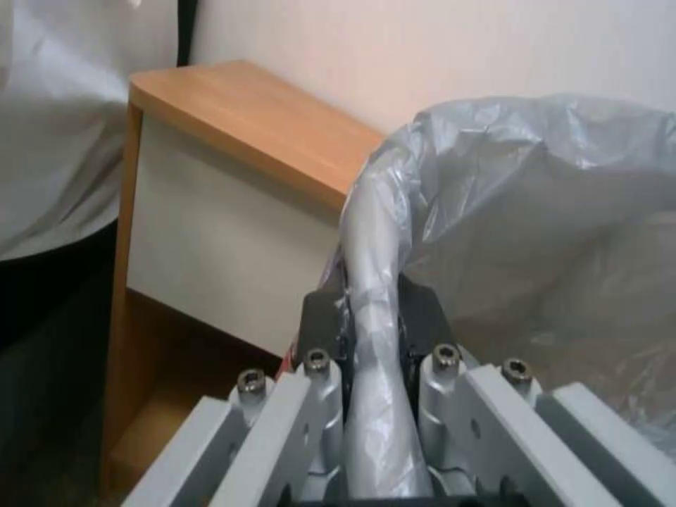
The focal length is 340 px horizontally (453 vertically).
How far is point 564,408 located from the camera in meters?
0.079

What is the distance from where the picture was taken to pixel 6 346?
406 millimetres

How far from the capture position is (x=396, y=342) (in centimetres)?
11.2

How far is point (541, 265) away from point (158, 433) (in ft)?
1.697

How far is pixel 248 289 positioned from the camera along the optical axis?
1.180 feet

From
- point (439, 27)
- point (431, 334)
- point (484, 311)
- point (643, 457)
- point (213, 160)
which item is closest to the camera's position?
point (643, 457)

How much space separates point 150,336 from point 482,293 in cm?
44.2

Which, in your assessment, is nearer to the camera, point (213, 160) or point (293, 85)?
point (213, 160)

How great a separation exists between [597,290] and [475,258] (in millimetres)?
70

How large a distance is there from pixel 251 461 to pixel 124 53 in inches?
17.24

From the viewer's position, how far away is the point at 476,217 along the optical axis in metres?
0.169

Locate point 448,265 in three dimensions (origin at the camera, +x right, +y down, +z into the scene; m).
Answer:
(0.059, 0.003, 0.184)

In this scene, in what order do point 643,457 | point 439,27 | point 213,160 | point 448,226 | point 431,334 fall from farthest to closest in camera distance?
point 439,27 → point 213,160 → point 448,226 → point 431,334 → point 643,457

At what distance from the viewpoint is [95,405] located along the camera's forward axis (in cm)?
53.9

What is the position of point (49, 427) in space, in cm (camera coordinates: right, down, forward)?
(-42.5, 18.7, 49.6)

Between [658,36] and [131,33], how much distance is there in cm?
77.3

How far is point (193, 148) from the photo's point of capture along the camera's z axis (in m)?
0.311

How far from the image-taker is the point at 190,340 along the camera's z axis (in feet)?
2.055

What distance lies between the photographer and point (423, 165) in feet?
0.501

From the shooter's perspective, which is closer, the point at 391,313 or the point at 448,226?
the point at 391,313

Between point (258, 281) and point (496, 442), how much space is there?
0.304 meters

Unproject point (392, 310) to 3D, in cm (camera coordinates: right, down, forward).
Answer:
(1.8, 1.3, 11.7)

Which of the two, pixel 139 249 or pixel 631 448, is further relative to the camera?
pixel 139 249
